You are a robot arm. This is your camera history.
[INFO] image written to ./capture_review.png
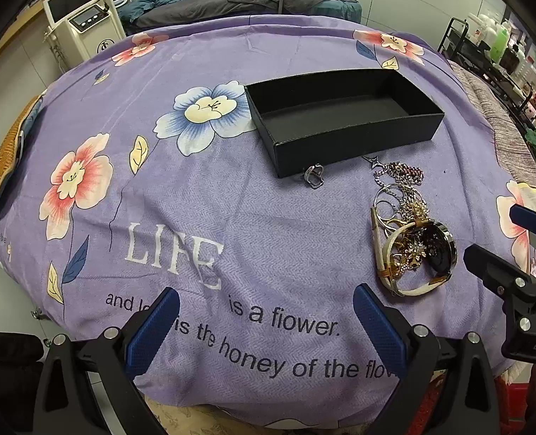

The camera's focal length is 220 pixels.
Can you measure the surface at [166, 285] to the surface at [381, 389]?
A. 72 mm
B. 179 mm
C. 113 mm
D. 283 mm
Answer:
B
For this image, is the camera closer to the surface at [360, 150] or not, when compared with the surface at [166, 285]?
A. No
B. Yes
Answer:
A
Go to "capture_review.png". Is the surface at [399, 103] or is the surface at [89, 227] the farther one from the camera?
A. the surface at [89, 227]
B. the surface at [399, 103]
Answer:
B
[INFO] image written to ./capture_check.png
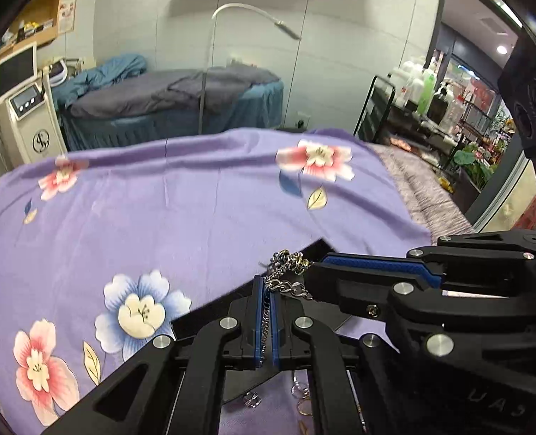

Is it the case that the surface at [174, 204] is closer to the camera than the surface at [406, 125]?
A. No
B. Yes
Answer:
B
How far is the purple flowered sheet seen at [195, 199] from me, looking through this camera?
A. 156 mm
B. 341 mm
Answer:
B
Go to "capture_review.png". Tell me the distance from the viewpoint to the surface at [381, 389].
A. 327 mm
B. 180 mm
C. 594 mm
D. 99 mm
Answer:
D
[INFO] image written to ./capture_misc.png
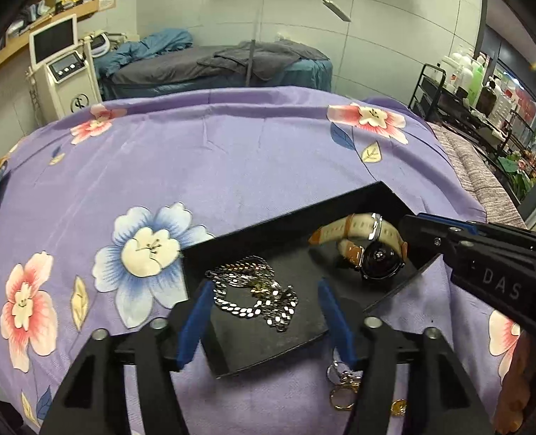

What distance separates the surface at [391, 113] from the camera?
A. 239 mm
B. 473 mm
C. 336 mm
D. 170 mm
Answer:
C
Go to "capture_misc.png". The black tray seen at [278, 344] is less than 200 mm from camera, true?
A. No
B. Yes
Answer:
B
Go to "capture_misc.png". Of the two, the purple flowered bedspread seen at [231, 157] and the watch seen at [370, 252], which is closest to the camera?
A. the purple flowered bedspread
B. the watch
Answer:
B
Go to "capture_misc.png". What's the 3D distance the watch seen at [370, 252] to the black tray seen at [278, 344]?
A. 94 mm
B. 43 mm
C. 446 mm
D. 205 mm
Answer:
A
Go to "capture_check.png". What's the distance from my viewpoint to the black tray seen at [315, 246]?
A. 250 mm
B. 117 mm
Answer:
A
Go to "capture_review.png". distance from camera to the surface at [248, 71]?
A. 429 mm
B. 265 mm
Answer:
B
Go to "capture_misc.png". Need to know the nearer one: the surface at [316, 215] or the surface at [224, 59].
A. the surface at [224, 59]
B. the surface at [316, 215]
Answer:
B
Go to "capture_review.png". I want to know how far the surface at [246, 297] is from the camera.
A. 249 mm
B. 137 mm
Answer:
B
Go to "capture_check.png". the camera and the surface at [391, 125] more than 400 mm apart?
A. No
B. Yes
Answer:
B
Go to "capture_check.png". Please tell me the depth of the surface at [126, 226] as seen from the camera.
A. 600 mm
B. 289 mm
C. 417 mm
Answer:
B
